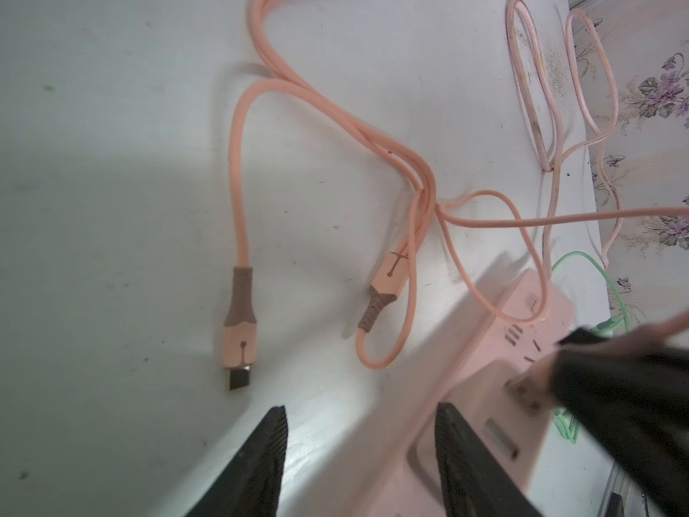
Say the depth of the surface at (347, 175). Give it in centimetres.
14.1
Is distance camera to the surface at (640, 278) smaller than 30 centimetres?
no
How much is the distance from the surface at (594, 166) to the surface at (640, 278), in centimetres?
21.3
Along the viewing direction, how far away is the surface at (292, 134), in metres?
0.124
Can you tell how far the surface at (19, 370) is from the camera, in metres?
0.075
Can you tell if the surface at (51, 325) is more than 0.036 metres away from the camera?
yes
